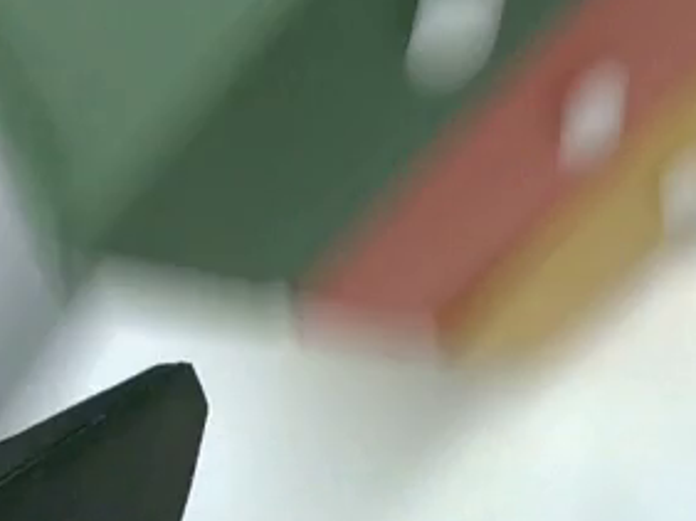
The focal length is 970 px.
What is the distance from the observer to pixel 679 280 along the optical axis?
1.140 ft

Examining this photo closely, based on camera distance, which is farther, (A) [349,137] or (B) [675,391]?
(B) [675,391]

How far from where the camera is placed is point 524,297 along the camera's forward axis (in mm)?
319

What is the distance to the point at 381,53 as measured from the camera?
197 mm

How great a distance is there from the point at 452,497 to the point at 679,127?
0.18 m

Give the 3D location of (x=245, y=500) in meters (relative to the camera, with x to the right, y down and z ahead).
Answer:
(-0.046, 0.110, 0.455)

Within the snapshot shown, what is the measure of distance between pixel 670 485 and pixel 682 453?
12 millimetres

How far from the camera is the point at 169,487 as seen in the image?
0.476ft

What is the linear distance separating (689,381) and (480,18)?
196 millimetres

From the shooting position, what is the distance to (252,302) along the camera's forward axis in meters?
0.24

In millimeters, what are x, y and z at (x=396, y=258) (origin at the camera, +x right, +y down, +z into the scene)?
(13, -1, 257)

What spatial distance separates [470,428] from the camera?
390 millimetres

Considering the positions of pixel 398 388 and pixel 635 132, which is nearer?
pixel 635 132

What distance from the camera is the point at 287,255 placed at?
0.764 feet

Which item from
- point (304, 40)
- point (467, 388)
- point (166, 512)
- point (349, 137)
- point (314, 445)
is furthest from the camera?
point (314, 445)

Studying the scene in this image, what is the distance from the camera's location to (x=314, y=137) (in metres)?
0.21

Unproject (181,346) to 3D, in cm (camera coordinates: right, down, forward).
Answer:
(-8.0, 4.3, 49.7)

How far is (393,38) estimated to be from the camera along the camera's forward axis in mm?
195

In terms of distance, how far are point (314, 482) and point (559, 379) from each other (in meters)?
0.12

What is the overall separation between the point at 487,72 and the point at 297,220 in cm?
5.5

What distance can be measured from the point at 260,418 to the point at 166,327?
0.261ft

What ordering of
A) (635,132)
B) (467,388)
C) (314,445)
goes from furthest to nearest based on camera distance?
1. (314,445)
2. (467,388)
3. (635,132)

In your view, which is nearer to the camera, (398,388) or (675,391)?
(675,391)
